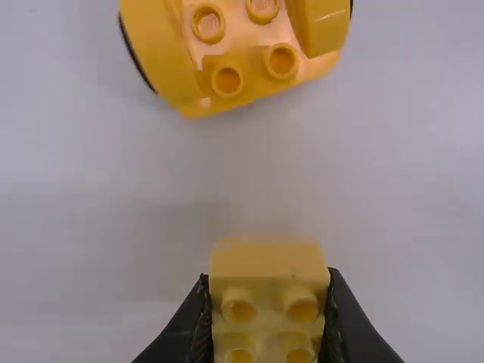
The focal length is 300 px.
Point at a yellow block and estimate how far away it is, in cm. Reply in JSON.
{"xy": [269, 283], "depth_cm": 7.7}
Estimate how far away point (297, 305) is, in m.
0.071
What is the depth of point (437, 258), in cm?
13.0
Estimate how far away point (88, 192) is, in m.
0.118
